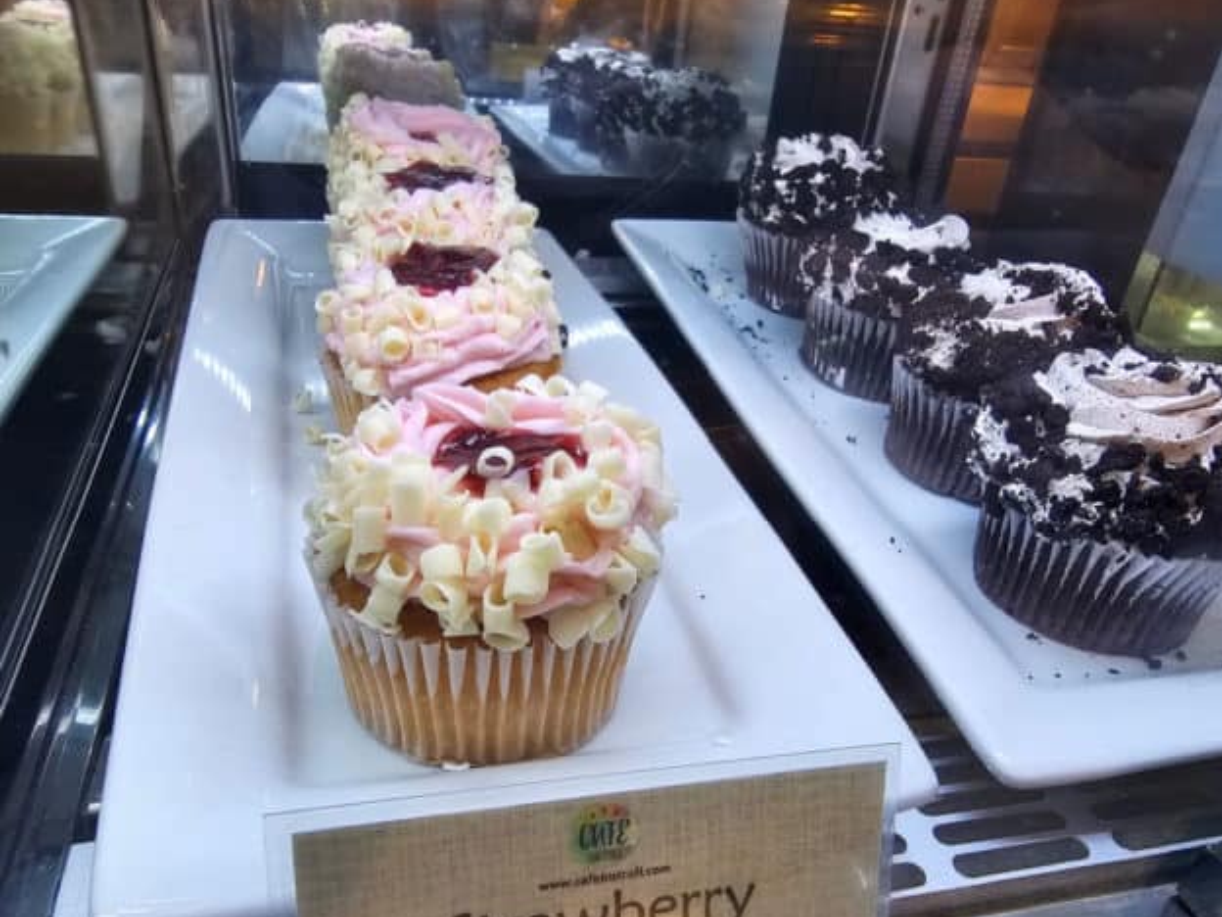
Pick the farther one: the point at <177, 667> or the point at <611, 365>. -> The point at <611, 365>.
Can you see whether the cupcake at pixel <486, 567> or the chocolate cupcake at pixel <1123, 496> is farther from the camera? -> The chocolate cupcake.
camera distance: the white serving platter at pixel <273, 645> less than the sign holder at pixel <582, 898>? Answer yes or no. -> No.
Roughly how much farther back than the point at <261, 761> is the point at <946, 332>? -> 16.6 cm.
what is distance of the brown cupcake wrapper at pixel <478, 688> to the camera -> 36.0 cm.
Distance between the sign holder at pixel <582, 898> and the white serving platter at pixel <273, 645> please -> 13.8 cm.
